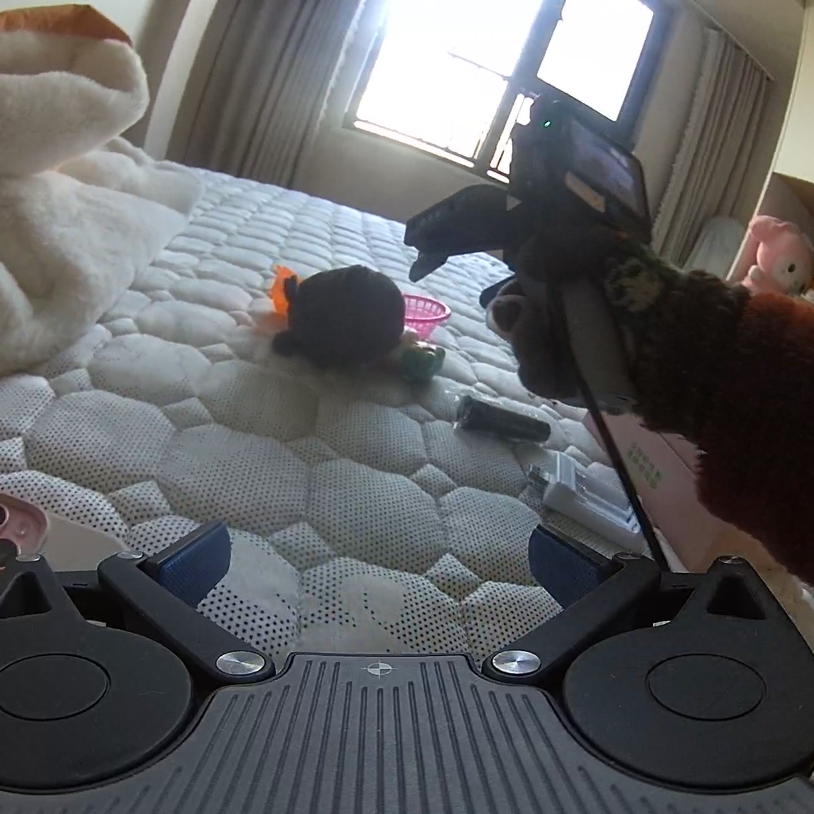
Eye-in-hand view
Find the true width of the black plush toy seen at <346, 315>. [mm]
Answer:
81 mm
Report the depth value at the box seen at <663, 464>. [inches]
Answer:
12.3 in
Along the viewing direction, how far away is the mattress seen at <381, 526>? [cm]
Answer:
21.7 cm
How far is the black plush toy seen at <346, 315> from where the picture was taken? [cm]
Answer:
30.8 cm
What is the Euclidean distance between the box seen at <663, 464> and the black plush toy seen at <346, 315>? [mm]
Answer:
264 mm
